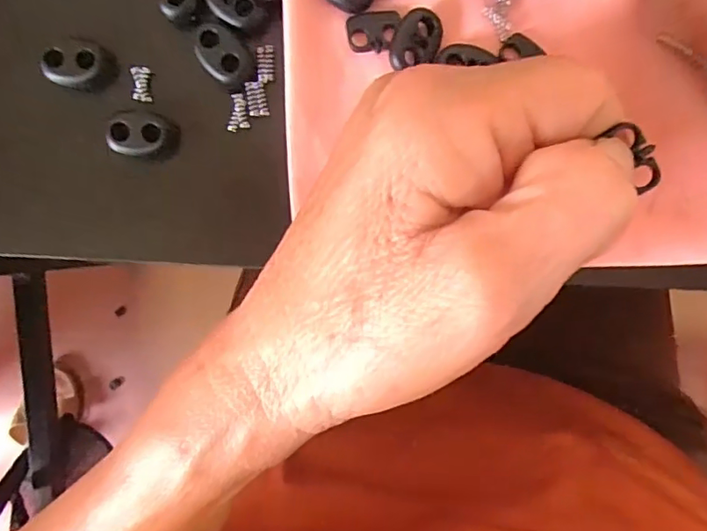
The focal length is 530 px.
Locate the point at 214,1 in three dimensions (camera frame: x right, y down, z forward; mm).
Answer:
(-44, -85, 173)

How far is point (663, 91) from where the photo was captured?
16.9cm

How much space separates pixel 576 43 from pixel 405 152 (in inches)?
4.05

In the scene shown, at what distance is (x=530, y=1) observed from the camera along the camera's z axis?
0.172 m

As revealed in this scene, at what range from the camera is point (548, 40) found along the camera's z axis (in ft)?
0.567

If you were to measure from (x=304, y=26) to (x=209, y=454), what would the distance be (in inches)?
5.19

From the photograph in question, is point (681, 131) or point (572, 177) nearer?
point (572, 177)

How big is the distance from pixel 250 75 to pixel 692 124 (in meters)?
0.145

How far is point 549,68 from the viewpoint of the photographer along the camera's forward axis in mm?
110

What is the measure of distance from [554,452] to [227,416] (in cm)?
20.6

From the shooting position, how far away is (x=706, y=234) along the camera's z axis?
17.2cm

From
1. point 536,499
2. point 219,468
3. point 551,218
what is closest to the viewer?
point 551,218

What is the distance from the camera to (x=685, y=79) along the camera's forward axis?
16.8 centimetres

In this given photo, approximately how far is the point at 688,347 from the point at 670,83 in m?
1.078

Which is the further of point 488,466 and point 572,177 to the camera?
point 488,466

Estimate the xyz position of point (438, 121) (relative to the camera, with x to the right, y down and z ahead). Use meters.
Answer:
(0.017, -0.028, 0.104)

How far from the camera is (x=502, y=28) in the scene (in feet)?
0.563

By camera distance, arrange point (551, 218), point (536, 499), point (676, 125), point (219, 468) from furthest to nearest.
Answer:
point (536, 499) → point (676, 125) → point (219, 468) → point (551, 218)

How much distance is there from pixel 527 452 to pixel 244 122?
213 millimetres

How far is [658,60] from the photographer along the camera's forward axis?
0.549 feet

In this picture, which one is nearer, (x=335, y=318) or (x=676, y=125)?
(x=335, y=318)

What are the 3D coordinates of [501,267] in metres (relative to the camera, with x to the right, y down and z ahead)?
(0.028, 0.000, 0.099)

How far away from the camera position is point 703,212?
17.2 centimetres
